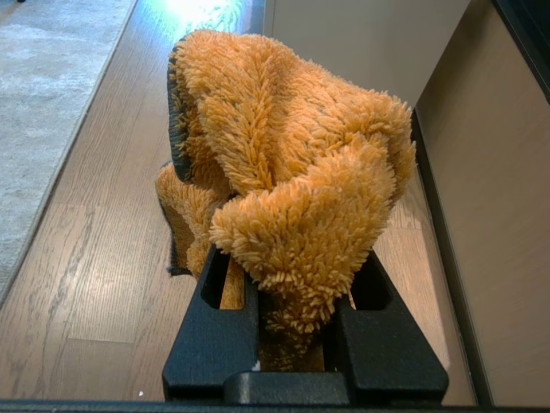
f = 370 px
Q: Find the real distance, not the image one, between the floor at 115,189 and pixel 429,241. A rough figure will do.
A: I'd say 77 cm.
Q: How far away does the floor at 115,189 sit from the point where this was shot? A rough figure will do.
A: 87 cm.
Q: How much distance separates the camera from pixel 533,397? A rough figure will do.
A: Close to 56 cm.
